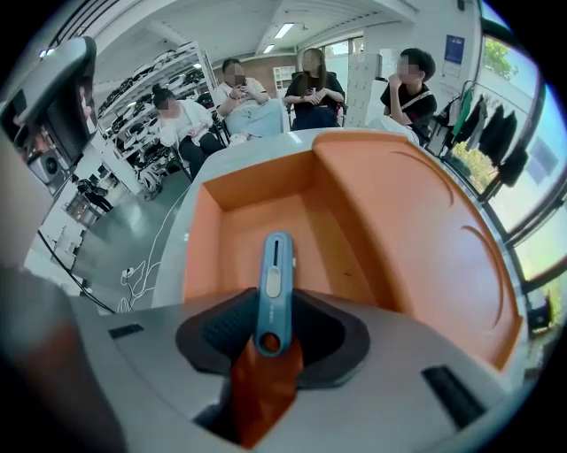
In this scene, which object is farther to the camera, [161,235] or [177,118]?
[161,235]

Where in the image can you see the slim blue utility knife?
(273, 284)

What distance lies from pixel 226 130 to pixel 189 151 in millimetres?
422

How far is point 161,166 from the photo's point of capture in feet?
6.38

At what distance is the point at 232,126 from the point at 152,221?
1572mm

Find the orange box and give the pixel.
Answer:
[233, 233]

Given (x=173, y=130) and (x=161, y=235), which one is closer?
(x=173, y=130)

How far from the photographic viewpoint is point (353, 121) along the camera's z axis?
2452 millimetres

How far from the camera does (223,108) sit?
0.89 meters

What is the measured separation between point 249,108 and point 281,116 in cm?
27.9

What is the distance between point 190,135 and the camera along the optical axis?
951 mm

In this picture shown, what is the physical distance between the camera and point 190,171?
99.4cm

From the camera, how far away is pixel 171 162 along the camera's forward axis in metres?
1.93

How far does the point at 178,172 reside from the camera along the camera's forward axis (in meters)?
1.96

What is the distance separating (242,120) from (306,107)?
0.56 metres

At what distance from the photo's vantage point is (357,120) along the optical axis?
2.33 m

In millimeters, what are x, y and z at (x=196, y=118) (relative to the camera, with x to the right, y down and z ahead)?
(-743, -999, 919)

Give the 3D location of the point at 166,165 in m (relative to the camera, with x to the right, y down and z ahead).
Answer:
(-2.072, -1.131, 1.952)
